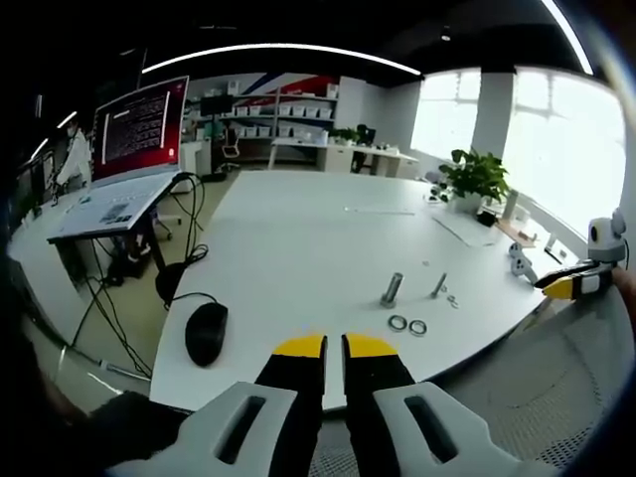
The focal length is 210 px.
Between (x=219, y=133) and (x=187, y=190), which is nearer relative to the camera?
(x=187, y=190)

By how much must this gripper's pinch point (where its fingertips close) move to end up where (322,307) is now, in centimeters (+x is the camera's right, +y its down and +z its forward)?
(-1.1, 6.5, 23.1)

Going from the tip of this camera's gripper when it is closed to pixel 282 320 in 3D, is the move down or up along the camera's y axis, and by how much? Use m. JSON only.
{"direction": "down", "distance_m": 0.079}

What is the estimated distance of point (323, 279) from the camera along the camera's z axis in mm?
419

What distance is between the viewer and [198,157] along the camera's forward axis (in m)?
3.167

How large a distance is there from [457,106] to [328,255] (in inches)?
156.61

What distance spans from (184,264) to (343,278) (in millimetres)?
365

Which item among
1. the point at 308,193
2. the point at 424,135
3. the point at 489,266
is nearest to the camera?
the point at 489,266

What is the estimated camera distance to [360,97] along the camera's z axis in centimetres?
488.8

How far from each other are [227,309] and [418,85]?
5.422m

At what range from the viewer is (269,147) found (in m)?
4.899

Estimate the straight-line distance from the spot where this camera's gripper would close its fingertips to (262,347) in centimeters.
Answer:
20.5

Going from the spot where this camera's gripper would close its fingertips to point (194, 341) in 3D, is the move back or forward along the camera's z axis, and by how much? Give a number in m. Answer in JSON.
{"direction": "forward", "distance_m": 0.100}

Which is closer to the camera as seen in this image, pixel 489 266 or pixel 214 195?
pixel 489 266

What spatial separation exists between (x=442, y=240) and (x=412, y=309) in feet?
1.230

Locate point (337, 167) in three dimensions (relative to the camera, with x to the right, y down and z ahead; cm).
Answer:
(11.3, -114.8, 312.9)

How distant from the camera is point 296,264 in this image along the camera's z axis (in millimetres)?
450

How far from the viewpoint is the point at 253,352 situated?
0.855 feet

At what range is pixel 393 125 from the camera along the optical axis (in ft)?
15.696

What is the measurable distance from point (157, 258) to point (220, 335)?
21.32 inches

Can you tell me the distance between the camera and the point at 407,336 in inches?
12.33

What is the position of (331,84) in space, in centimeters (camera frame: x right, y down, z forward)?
(3.5, -422.2, 453.4)

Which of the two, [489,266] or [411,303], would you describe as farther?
[489,266]

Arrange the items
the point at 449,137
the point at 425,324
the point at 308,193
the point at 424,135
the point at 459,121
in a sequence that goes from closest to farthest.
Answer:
the point at 425,324 < the point at 308,193 < the point at 459,121 < the point at 449,137 < the point at 424,135

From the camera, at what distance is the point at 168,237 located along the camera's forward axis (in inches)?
67.73

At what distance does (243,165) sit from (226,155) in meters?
0.669

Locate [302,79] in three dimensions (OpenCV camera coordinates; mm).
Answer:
(-745, -4368, 4428)
